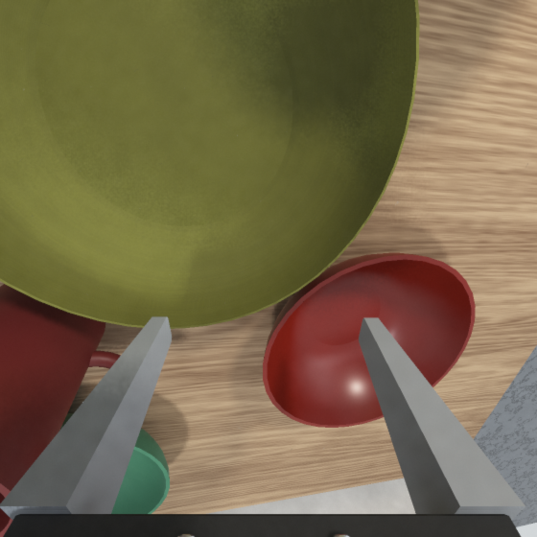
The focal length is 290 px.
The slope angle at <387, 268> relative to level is 43 degrees.
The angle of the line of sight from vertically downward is 30 degrees.
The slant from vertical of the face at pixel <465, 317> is 19 degrees.
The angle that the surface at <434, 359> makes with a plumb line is 23 degrees.
